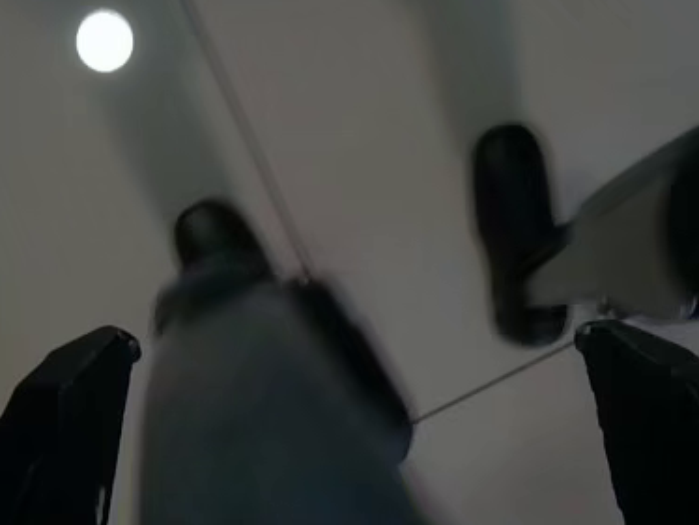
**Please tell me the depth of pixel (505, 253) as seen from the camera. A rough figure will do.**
67 centimetres.

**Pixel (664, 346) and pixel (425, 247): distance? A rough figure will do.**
55 centimetres.

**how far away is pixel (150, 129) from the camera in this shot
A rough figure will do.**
59 centimetres.

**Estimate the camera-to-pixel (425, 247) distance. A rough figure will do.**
66 centimetres.

